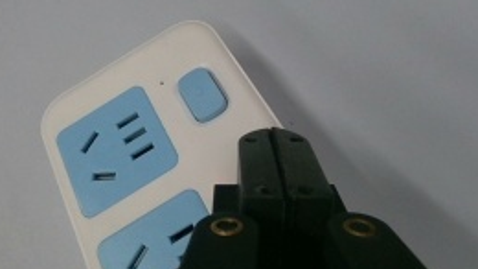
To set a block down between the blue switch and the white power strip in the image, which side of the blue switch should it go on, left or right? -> Left
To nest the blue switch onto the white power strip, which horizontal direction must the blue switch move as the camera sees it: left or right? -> Left
